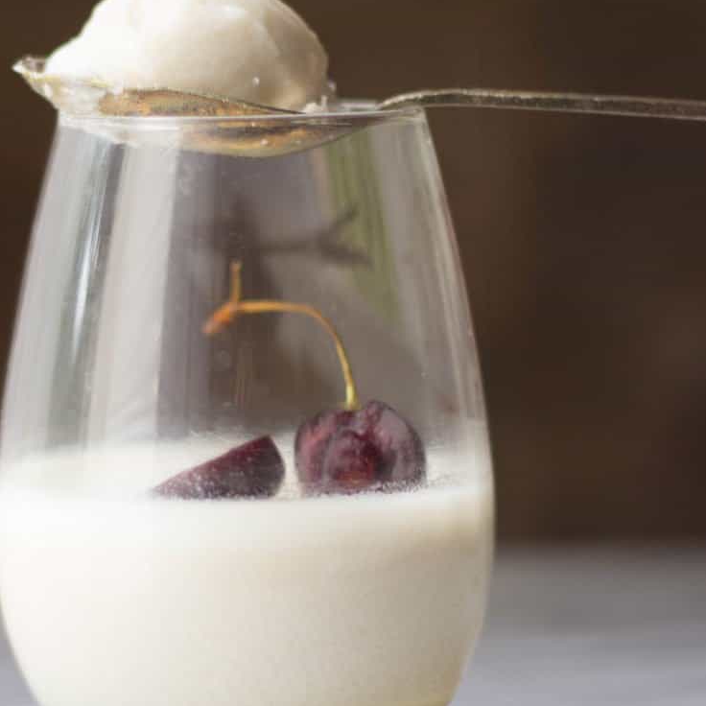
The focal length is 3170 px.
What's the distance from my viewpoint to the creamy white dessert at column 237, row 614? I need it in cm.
59.6 centimeters, roughly.
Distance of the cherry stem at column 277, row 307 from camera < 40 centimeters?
no
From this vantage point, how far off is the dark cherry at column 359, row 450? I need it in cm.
59.7 centimeters or so.
